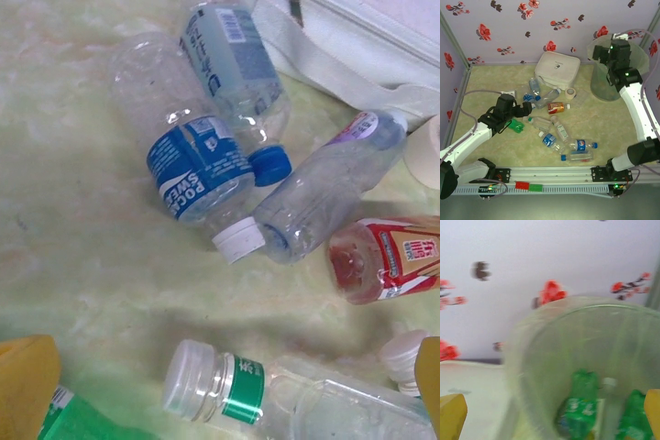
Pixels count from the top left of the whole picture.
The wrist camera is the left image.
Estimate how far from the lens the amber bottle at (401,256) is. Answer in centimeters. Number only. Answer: 23.9
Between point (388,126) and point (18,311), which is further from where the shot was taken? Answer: point (388,126)
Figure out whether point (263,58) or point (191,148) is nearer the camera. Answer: point (191,148)
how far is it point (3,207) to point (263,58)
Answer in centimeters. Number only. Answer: 21.1
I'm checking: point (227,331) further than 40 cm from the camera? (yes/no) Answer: no
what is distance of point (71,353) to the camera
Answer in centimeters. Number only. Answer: 21.8
